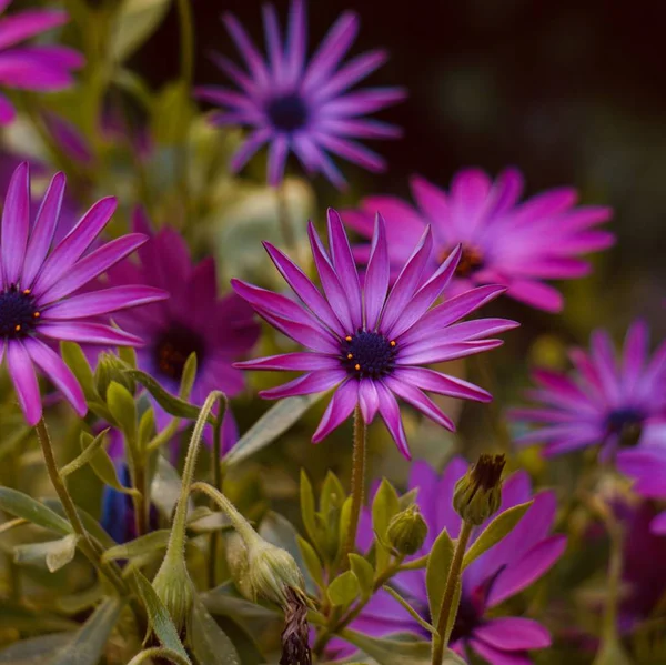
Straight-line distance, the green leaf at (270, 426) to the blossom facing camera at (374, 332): 4.7 centimeters.
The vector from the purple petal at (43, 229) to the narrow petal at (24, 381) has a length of 3.9 centimeters.
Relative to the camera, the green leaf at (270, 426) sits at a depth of 37.3 centimeters.
